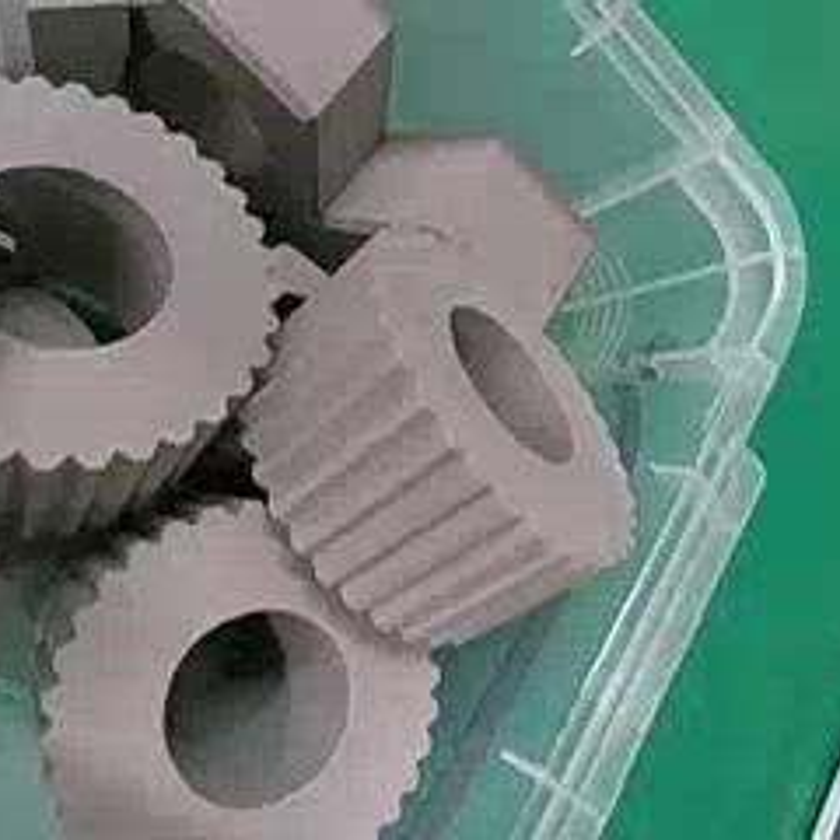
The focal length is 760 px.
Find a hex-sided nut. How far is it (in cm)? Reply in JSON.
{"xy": [264, 75], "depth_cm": 21.6}
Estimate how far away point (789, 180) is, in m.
0.443
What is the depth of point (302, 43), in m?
0.219
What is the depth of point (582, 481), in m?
0.191
